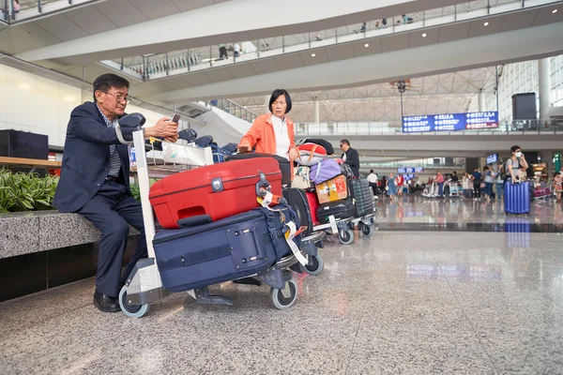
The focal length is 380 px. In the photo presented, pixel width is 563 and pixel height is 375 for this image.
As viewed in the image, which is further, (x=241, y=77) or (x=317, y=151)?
(x=241, y=77)

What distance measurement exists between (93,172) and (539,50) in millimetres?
14799

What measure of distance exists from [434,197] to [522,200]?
71.2 ft

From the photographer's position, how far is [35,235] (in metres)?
2.43

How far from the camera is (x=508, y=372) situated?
144 cm

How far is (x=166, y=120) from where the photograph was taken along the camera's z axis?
2.31 metres

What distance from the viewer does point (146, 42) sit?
1070 cm

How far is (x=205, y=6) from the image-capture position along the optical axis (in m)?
10.4

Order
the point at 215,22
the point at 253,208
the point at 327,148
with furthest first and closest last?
1. the point at 215,22
2. the point at 327,148
3. the point at 253,208

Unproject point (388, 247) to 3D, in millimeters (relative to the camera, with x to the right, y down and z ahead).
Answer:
(1336, 759, 4805)

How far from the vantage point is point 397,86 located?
124 feet

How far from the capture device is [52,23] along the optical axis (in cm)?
1038

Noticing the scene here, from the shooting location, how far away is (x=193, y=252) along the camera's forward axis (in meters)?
2.08

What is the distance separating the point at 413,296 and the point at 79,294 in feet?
7.87

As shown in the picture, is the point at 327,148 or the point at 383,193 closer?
the point at 327,148

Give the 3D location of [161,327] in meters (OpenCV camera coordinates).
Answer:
(-0.65, 0.76, 2.08)

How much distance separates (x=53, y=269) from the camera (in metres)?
3.04

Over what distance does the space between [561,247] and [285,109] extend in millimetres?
3619

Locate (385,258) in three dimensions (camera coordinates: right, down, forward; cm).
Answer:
(111, 76, 409)

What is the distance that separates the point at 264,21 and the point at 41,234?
891cm

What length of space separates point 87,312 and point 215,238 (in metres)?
1.07

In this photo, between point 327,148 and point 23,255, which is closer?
point 23,255

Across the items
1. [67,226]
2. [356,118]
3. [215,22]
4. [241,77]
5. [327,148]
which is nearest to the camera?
[67,226]
